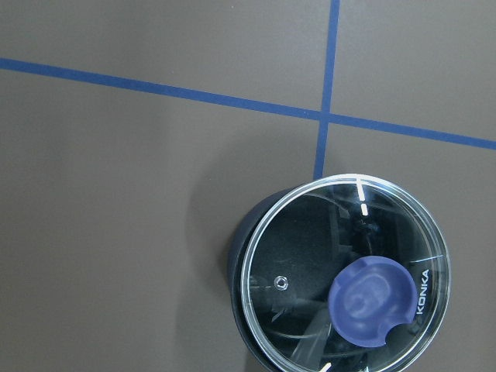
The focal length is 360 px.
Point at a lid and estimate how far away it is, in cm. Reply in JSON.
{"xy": [345, 270], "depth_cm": 24.2}
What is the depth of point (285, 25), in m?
0.377
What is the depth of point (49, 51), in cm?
33.7
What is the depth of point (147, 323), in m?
0.349
